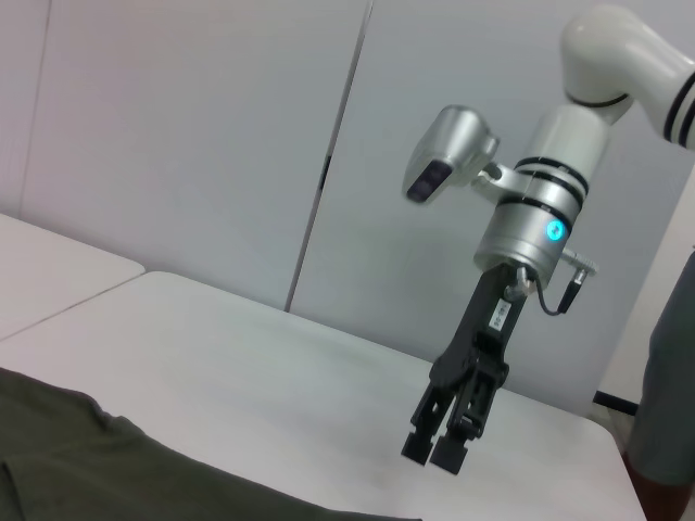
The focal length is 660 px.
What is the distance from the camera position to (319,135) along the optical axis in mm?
774

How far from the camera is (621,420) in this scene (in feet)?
8.135

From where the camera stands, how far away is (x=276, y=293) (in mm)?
832

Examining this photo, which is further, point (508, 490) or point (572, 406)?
point (572, 406)

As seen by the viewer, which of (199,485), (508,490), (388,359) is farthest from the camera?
(388,359)

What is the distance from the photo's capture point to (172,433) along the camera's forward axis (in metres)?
0.519

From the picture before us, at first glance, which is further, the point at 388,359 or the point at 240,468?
the point at 388,359

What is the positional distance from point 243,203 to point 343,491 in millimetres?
412

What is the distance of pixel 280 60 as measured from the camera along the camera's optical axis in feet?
2.495

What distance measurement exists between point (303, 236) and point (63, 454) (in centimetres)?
41.6

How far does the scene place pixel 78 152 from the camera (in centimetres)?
84.2

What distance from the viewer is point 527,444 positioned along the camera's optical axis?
0.669 m

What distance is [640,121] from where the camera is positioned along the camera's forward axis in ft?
2.331

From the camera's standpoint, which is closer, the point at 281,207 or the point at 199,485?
the point at 199,485

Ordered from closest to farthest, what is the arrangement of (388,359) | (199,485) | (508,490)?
(199,485)
(508,490)
(388,359)

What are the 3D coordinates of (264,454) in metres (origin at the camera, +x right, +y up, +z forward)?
(-0.060, -0.151, 0.526)

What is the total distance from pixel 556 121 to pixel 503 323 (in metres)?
0.174

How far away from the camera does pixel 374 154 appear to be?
76.8 cm

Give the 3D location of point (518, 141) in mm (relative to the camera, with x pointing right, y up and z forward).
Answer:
(198, 136, 736)

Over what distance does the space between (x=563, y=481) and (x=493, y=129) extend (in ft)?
1.222

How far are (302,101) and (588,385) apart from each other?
476 millimetres

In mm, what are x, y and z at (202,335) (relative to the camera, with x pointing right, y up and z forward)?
(-144, -75, 697)

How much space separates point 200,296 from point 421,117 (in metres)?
0.336
